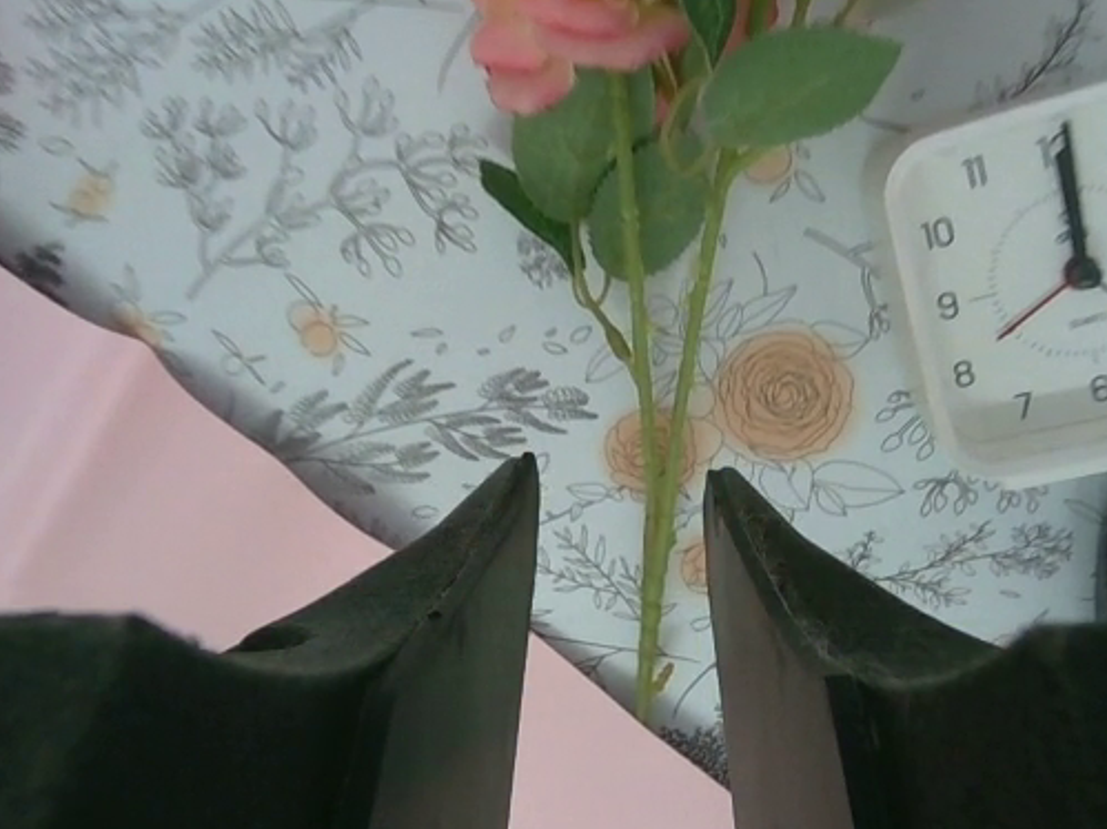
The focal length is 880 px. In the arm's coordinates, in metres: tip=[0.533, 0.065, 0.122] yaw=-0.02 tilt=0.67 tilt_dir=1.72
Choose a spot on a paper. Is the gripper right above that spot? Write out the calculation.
Paper: pixel (80, 486)
Spot straight below the gripper: (672, 365)
Offset right in the image ≈ -0.190 m
Offset up in the image ≈ -0.045 m
Image right, in the arm's axes = (cos(yaw), sin(yaw)) = (cos(-0.02), sin(-0.02)) = (1.000, -0.020)
Image up, in the arm's axes = (-sin(yaw), cos(yaw)) = (0.020, 1.000)
Move = offset right × image right + offset up × image up = -0.190 × (1.000, -0.020) + (-0.045) × (0.020, 1.000) = (-0.191, -0.041) m
New position = tip + move = (0.533, 0.065) + (-0.191, -0.041) = (0.342, 0.024) m
Length of the move = √((-0.191)² + (-0.041)²) = 0.195 m
Lined up (within 0.02 m)? 0.195 ≥ 0.02, so no
